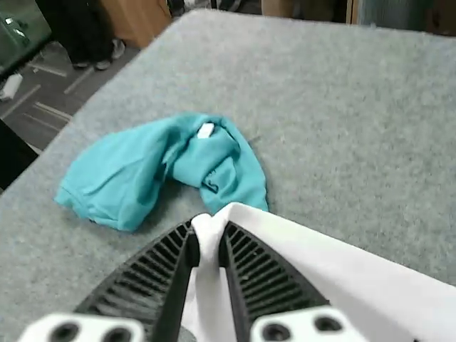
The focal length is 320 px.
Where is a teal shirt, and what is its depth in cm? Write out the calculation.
Pixel: (111, 185)
Endpoints: (59, 188), (255, 158)
Size in the image = √((255 − 59)² + (188 − 158)²) = 198 px
Real size ≈ 21.4 cm
Distance = focal length × real size / size in the image = 320 × 21.4 / 198 = 34.6 cm
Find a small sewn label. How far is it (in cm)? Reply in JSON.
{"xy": [206, 130], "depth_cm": 34.2}
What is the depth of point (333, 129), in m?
0.34
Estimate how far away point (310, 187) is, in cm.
31.1
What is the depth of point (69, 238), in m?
0.34
